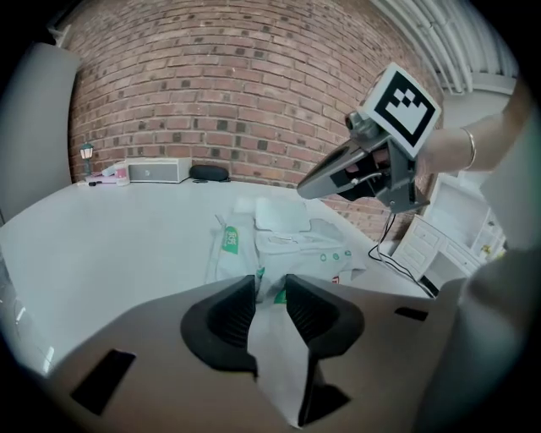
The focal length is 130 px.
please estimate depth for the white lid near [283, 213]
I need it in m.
About 0.166m.

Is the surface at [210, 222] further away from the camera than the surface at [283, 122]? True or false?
False.

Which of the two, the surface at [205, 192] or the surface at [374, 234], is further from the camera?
The surface at [374, 234].

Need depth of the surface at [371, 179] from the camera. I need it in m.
About 0.138m.

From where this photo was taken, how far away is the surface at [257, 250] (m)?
About 0.125m.

